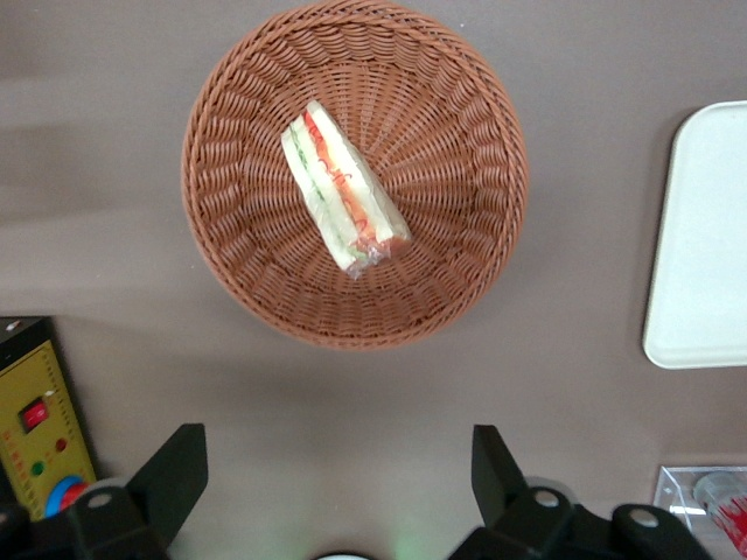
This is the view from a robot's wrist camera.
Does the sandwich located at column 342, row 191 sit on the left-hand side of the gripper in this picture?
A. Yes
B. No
A
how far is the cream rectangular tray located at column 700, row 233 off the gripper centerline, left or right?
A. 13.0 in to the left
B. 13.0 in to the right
B
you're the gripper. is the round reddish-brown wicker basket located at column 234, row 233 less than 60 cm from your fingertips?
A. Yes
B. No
A
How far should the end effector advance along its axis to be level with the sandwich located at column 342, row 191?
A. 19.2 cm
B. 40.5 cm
A
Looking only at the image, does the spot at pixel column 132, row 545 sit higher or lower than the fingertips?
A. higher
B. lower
B
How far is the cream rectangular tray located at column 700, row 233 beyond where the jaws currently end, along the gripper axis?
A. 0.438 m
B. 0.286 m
B
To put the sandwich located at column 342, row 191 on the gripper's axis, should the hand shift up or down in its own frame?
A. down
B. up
B
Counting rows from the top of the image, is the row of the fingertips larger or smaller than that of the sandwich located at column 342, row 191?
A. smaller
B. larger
B
